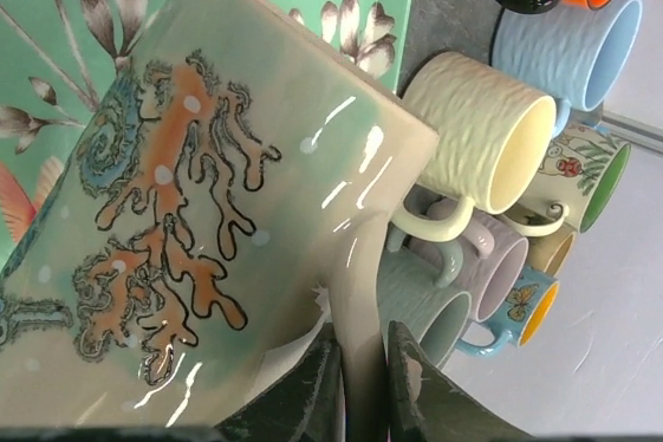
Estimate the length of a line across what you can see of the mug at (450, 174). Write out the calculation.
Physical size ~ 12.4 cm
Opposite edges: (422, 237), (498, 71)
Apparent size = sqrt((498 - 422)**2 + (237 - 71)**2) = 183 px
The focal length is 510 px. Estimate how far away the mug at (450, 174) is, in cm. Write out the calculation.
Depth = focal length * physical size / apparent size = 510 * 12.4 / 183 = 34.6 cm
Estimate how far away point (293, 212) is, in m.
0.120
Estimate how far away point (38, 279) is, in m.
0.133
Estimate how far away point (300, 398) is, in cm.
9.0
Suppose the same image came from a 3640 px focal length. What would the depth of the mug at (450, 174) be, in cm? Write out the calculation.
Depth = focal length * physical size / apparent size = 3640 * 12.4 / 183 = 246.6 cm
